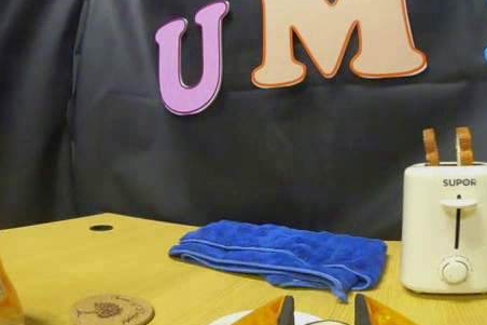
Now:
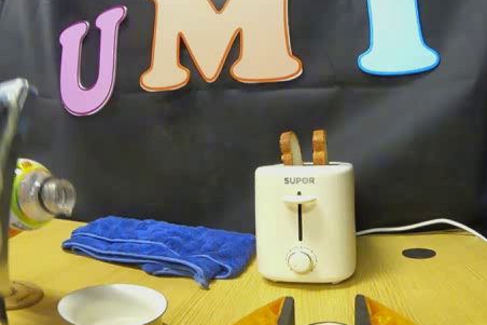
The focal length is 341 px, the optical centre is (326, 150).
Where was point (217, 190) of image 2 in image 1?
[336, 192]
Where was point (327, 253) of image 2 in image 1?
[482, 261]
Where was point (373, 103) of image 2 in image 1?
out of view
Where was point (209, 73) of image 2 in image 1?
[327, 69]
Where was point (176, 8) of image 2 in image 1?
[284, 1]
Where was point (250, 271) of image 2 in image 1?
[387, 281]
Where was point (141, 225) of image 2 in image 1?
[260, 230]
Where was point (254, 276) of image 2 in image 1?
[394, 287]
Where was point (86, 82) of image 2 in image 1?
[189, 80]
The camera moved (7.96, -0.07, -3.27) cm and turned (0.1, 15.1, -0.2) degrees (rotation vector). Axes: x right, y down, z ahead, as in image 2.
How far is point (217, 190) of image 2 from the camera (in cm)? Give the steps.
Same point in image 1: (336, 192)
Lens distortion: too large to triangulate
Depth by eye ≈ 73.9 cm
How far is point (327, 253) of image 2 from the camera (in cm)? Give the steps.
Same point in image 1: (482, 261)
Lens distortion: too large to triangulate
Depth by eye ≈ 40.1 cm
